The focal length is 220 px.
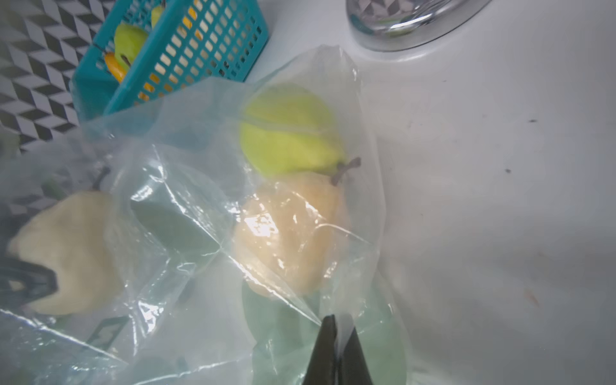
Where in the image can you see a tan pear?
[290, 233]

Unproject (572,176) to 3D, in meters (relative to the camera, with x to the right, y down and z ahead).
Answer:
(0.140, -0.012, 0.119)

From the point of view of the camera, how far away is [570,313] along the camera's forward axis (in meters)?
0.105

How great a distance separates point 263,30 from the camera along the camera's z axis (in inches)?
11.18

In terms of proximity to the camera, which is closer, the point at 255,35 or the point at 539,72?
the point at 539,72

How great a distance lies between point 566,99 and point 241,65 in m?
0.311

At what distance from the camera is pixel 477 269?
0.126 meters

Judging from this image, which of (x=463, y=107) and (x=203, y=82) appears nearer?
(x=463, y=107)

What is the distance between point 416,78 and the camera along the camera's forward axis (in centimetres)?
18.2

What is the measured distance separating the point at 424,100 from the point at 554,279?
0.134 m

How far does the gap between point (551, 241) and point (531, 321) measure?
0.136 ft

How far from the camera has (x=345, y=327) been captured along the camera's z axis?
83 mm

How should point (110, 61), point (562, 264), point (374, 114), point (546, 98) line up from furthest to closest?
point (110, 61) > point (374, 114) > point (546, 98) > point (562, 264)

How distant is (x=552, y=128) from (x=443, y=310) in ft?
0.399

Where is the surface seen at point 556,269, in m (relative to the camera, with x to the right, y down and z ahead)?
(0.123, 0.034, 0.111)

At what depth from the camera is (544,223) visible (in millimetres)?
119

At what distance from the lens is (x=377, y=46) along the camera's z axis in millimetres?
201

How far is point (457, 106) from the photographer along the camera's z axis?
159mm
